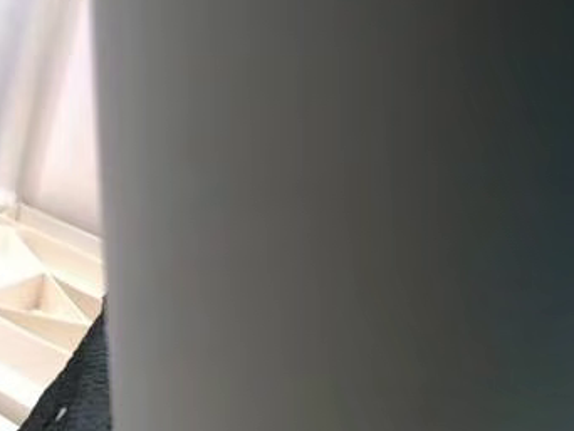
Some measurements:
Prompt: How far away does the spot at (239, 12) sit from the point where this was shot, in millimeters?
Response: about 46 mm

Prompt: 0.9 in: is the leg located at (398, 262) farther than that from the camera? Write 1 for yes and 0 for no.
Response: 1

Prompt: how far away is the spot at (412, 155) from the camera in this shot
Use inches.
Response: about 1.8 in

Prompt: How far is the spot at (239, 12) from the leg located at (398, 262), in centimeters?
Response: about 2.0 cm

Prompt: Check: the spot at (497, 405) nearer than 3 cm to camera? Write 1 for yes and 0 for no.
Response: 0

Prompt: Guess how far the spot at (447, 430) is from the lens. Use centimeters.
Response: about 5.2 cm

